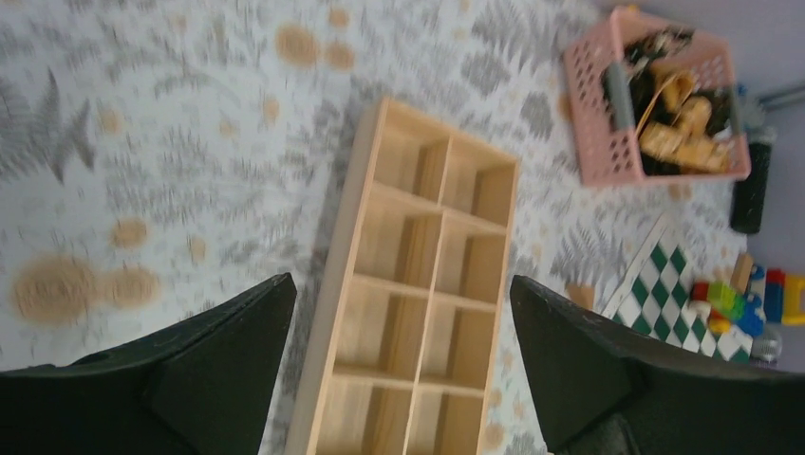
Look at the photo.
the floral cloth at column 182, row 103 approach-axis distance ahead of gripper: 197 millimetres
sideways alignment to the basket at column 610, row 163: 255 millimetres to the right
claw tip to the wooden compartment tray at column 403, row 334 distance: 226 millimetres
gripper advance to level with the basket: 303 millimetres
sideways offset of the floral cloth from fingertips: 171 millimetres to the left
